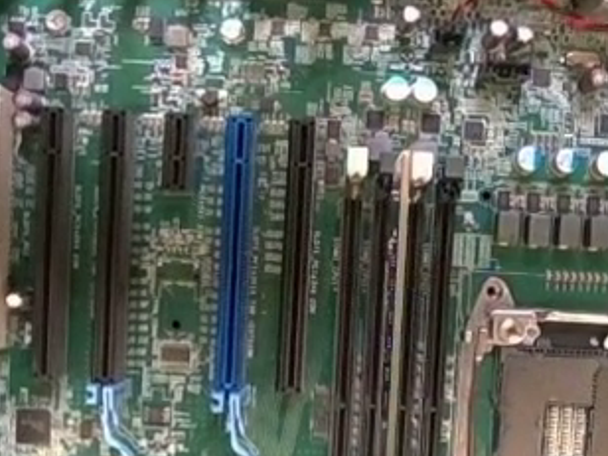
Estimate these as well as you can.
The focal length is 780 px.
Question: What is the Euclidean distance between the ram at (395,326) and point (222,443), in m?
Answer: 0.071 metres

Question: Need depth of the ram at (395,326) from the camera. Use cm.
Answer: 25.5 centimetres

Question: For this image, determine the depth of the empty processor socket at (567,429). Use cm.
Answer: 25.8 centimetres

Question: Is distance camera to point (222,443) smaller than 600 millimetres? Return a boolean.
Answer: True

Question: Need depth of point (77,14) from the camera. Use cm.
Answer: 26.6 centimetres

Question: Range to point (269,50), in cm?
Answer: 26.5 centimetres

